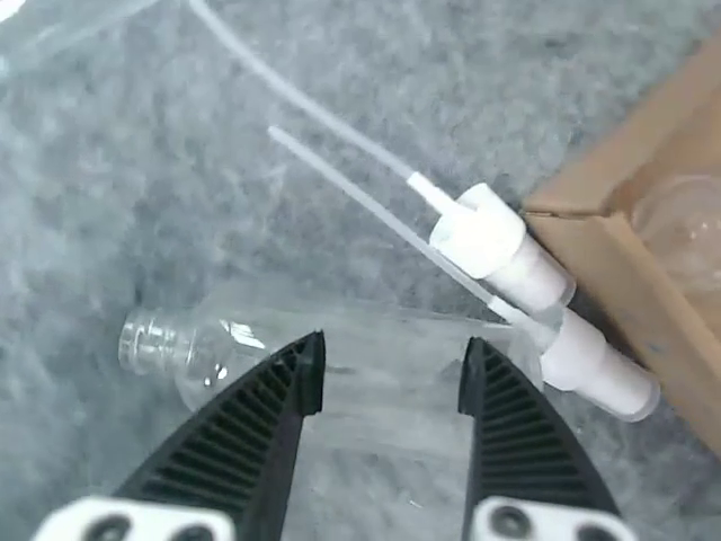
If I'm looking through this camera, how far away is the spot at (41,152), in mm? About 163 mm.
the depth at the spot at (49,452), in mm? About 168 mm.
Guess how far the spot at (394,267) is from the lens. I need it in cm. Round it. About 16 cm.
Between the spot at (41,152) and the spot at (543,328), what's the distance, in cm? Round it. About 17 cm.
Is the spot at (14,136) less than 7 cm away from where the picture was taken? No.
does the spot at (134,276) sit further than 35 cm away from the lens No.
